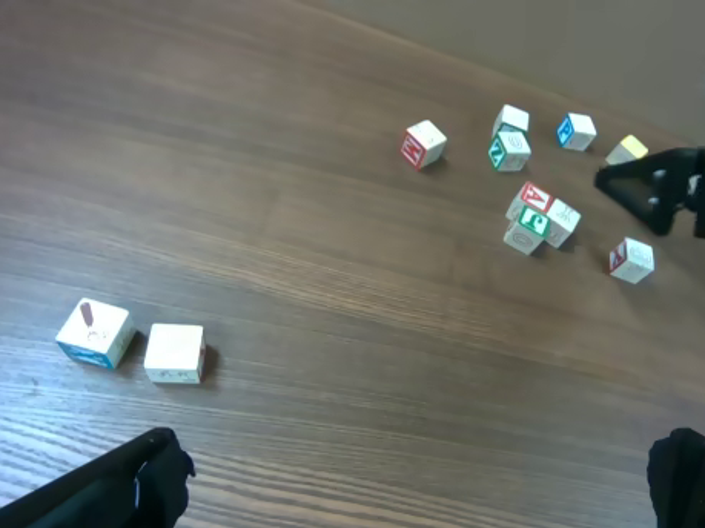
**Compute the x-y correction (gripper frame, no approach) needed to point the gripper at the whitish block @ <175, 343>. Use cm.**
15.8 cm left / 10.2 cm down

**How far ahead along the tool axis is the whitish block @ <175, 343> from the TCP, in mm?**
191 mm

